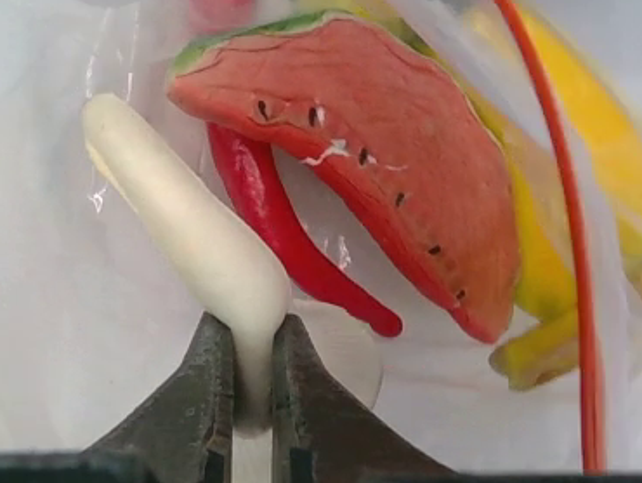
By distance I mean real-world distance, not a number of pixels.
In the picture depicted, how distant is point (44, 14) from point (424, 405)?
0.21 meters

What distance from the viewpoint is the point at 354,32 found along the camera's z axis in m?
0.20

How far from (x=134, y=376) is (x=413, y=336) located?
11.7 centimetres

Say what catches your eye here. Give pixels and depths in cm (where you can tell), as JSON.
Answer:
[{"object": "red chili", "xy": [285, 221], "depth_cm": 22.3}, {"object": "watermelon slice", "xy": [373, 152]}]

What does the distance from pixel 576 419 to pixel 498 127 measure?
156 mm

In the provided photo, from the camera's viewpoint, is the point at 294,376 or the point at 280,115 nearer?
the point at 294,376

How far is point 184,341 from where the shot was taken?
0.776 ft

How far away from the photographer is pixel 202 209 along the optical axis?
0.446 feet

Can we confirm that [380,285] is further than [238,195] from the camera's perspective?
Yes

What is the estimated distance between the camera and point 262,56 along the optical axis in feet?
0.64

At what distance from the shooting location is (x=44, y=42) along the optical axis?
0.23 m

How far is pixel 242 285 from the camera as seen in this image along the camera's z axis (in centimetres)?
13.3

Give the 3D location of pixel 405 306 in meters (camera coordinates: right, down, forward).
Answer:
(0.034, 0.027, 0.279)

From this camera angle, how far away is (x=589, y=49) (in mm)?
356

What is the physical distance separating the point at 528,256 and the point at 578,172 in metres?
0.03

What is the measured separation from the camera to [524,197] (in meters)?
0.24

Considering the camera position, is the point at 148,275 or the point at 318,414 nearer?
the point at 318,414

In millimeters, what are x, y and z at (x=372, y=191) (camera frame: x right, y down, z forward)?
(15, -15, 203)
